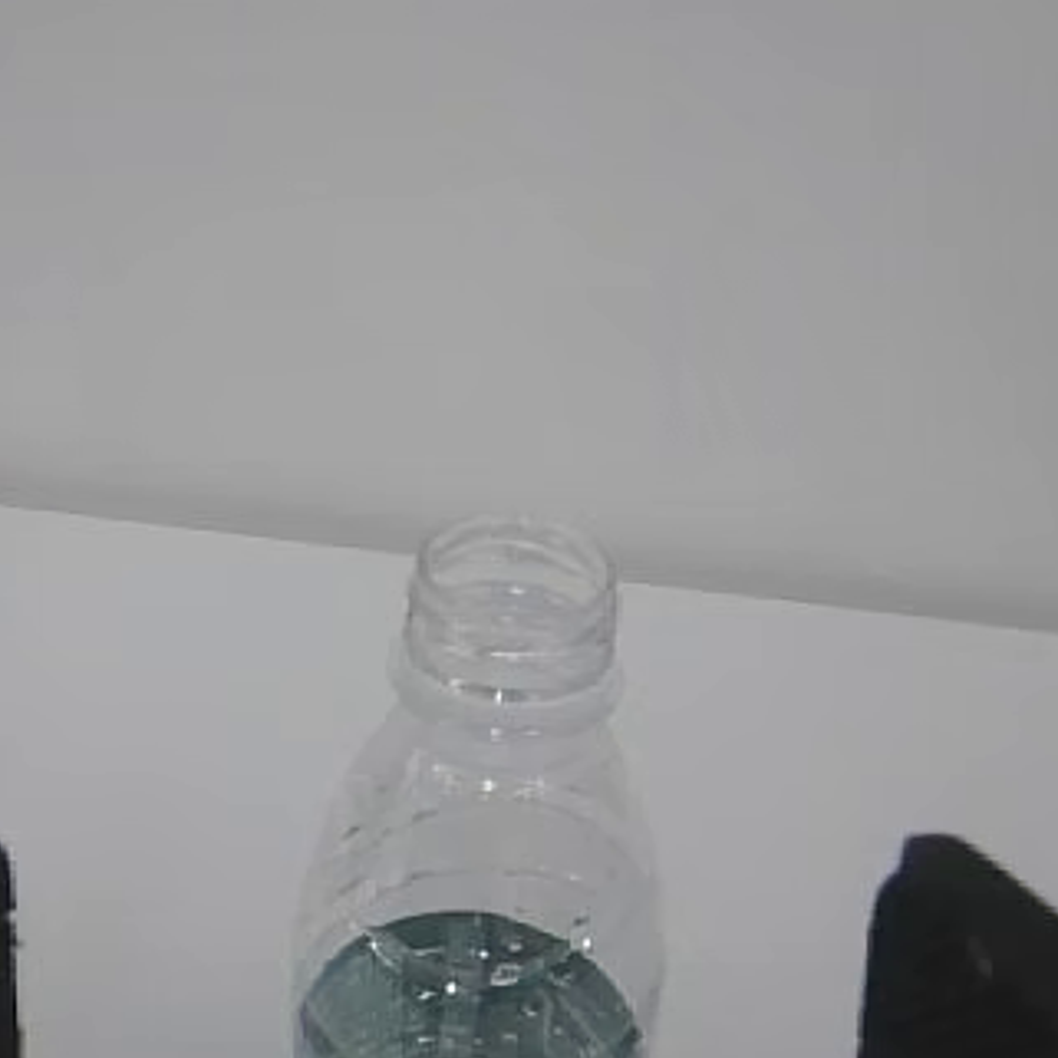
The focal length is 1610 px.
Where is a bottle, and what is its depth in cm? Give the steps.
Location: (479, 954)
Opposite edges: (294, 959), (660, 967)
Size in the image = √((660 - 294)² + (967 - 959)²) = 366 px
True size ≈ 5.7 cm
Depth = focal length · true size / size in the image = 1610 · 5.7 / 366 = 25.1 cm
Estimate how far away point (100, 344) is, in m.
0.57
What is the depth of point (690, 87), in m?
0.49
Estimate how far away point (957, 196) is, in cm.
50.1
